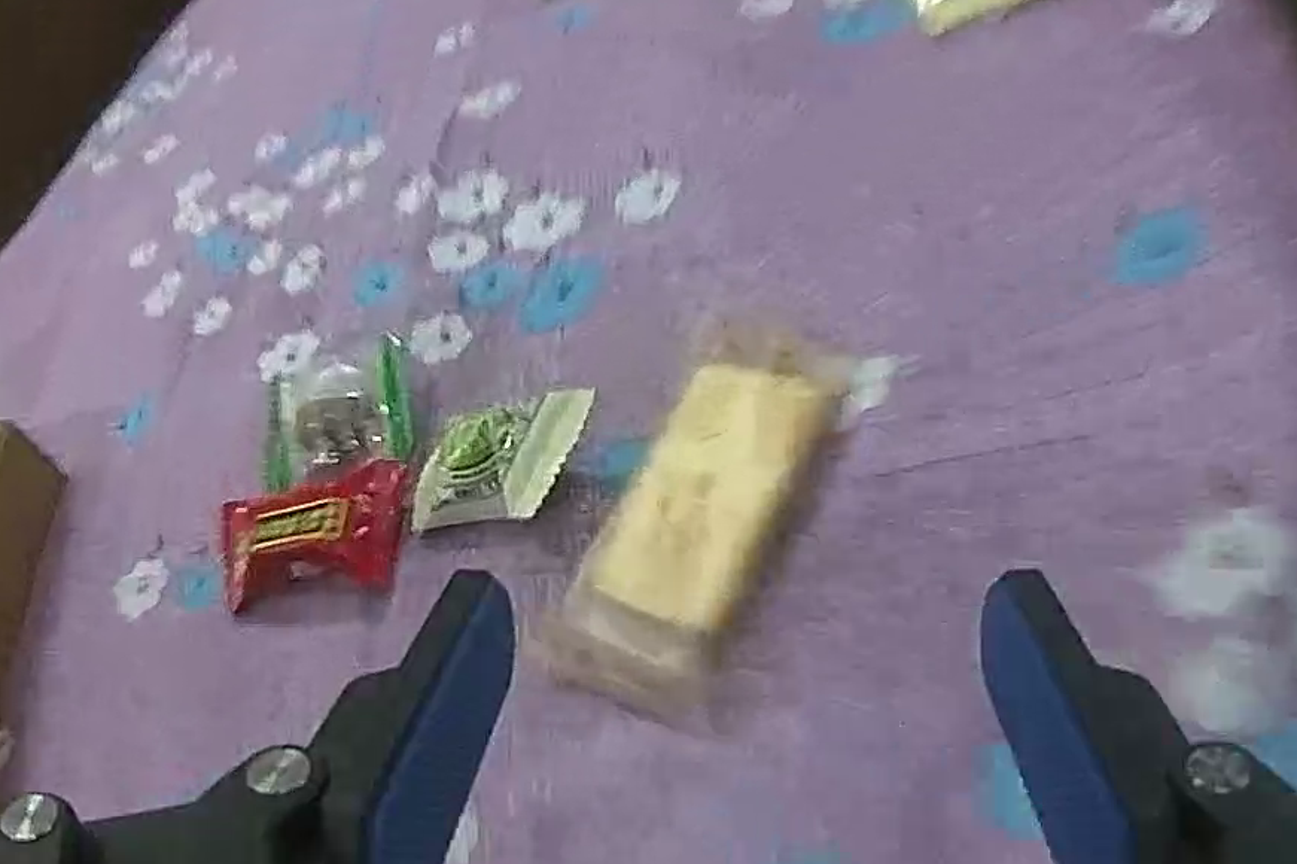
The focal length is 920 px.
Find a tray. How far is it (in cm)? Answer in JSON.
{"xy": [11, 493], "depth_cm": 25.6}
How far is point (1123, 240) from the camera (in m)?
0.21
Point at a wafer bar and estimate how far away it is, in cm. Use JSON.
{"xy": [706, 517], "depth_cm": 19.2}
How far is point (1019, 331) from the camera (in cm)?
20.6
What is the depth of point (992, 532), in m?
0.18
